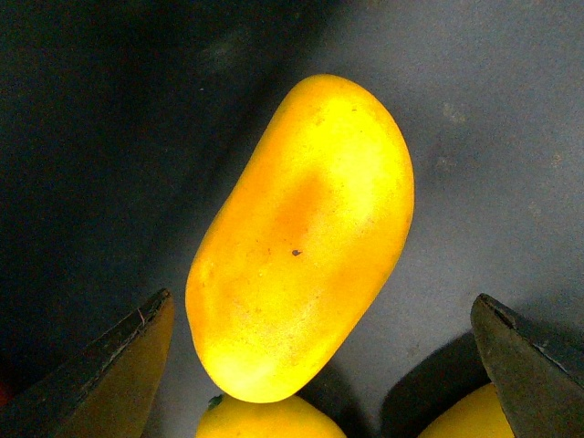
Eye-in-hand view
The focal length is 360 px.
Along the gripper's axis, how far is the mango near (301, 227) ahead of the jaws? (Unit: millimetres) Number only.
15
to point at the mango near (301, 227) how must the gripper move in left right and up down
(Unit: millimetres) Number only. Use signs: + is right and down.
[-5, -16]
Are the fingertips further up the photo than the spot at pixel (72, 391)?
yes
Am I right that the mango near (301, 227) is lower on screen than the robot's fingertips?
no
